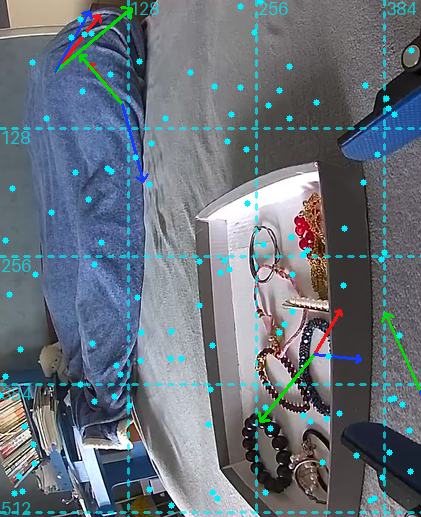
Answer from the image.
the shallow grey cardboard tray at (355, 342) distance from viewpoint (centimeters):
16.9
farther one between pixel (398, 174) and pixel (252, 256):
pixel (252, 256)
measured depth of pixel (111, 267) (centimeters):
91.5
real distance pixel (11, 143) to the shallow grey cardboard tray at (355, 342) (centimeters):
186.0
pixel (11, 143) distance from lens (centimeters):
145.5
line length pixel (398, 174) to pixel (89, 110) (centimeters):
87.0
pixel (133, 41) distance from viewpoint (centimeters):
76.8
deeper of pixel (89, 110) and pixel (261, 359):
pixel (89, 110)
